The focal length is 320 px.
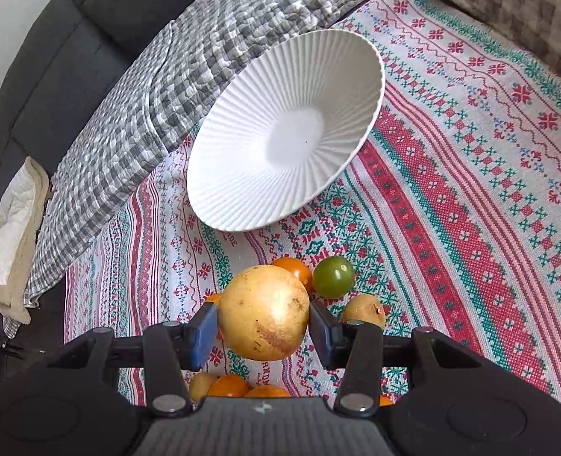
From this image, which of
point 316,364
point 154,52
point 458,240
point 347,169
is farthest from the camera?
point 154,52

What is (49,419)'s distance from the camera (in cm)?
4.0

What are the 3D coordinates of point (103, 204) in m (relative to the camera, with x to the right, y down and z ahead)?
(-0.296, -0.041, 0.475)

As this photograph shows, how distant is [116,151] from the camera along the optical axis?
0.447 m

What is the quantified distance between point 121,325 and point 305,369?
0.901 ft

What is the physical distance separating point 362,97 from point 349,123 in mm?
23

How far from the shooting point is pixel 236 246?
27.4cm

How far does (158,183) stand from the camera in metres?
0.403

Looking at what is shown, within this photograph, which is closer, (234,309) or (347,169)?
(234,309)

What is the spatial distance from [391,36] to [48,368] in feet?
1.111

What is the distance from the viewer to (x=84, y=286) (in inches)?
19.07

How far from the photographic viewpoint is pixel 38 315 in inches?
30.93

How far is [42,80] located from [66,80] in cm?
11.7

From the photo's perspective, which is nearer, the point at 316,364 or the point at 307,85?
the point at 316,364

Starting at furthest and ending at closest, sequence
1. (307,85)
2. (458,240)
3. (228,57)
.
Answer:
(228,57) > (307,85) > (458,240)

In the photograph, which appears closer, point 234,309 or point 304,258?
point 234,309

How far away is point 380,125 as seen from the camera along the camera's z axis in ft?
0.747

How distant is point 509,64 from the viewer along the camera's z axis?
0.161m

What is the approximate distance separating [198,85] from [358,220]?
0.967ft

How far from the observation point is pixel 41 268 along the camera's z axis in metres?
0.655

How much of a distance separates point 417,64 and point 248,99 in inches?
6.94

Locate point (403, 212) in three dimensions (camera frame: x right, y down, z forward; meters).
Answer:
(0.079, -0.010, 0.195)

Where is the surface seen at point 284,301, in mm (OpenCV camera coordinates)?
(2, 30, 130)
